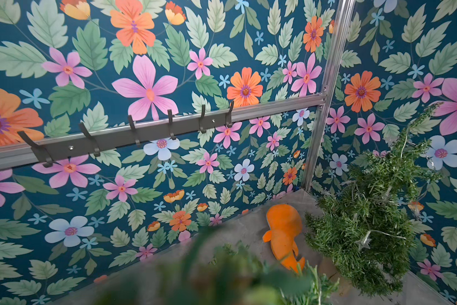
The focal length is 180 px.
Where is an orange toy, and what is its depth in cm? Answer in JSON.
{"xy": [283, 217], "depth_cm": 63.6}
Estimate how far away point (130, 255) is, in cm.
57.3
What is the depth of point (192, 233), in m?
0.672
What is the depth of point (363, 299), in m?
0.515
